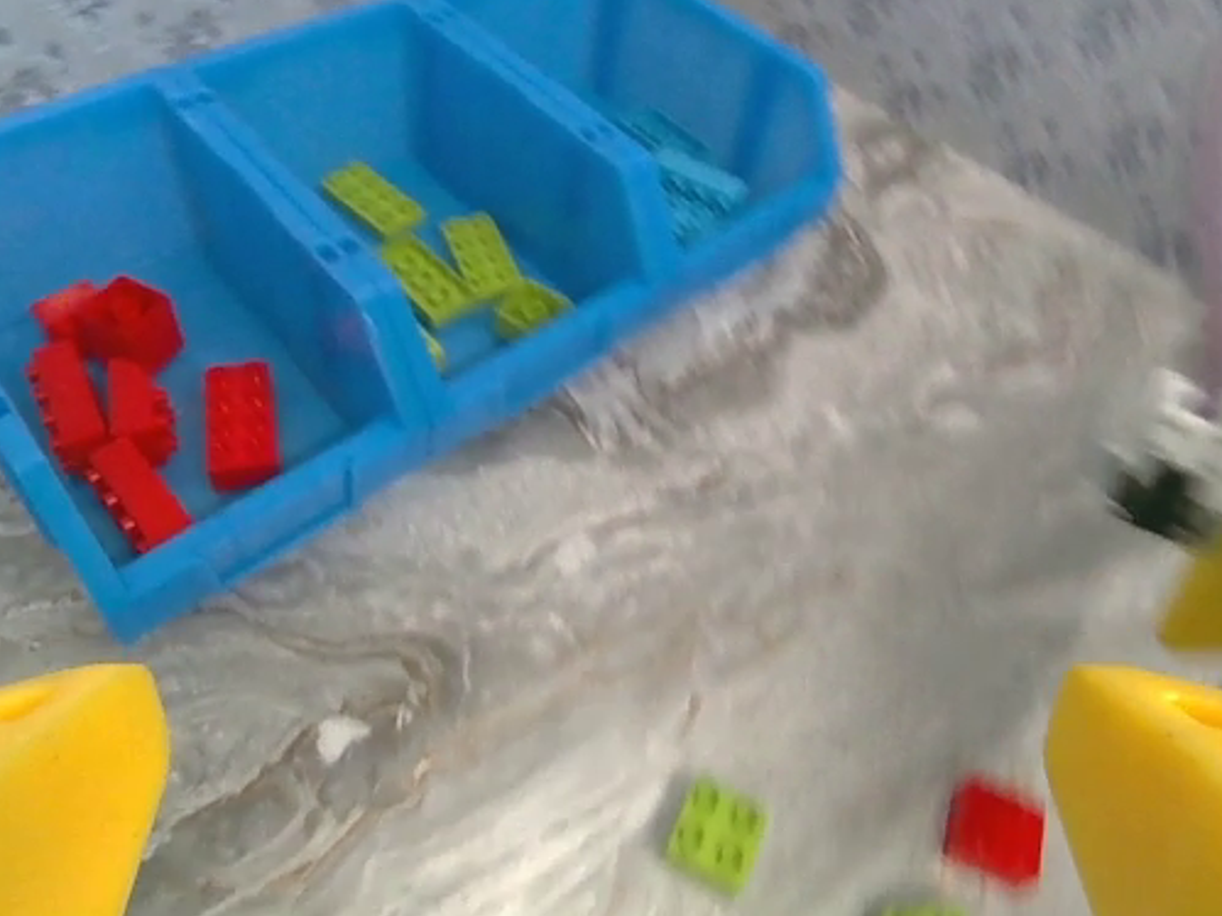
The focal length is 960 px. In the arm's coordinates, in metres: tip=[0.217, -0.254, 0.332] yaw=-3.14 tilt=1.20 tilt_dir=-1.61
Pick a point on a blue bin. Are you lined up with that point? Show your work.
Blue bin: at (236, 549)
Where the gripper would land, going straight down: below the image
Gap right in the image ≈ -0.127 m
Gap up in the image ≈ 0.175 m
Image right, in the arm's axes = (cos(yaw), sin(yaw)) = (cos(-3.14), sin(-3.14)) = (-1.000, -0.002)
Image up, in the arm's axes = (-sin(yaw), cos(yaw)) = (0.002, -1.000)
Move = gap right · image right + gap up · image up = -0.127 · (-1.000, -0.002) + 0.175 · (0.002, -1.000) = (0.127, -0.175) m
Target = tip + move = (0.217, -0.254) + (0.127, -0.175) = (0.344, -0.429) m
Distance to move = √(0.127² + (-0.175)²) = 0.216 m
Lined up (within 0.02 m)? 0.216 ≥ 0.02, so no
